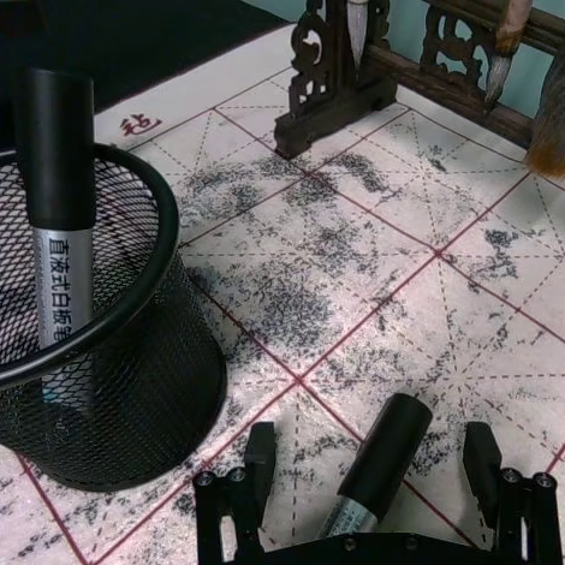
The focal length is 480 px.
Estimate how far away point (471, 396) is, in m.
0.204
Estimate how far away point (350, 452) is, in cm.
18.9
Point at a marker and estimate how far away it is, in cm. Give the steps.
Position in the image: (374, 471)
Endpoints: (354, 461), (399, 484)
Span in the image = sqrt((399 - 354)**2 + (484 - 461)**2) = 51 px
True span ~ 1.8 cm
Distance from the camera = focal length * true span / span in the image = 480 * 1.8 / 51 = 16.9 cm
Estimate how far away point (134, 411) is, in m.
0.145
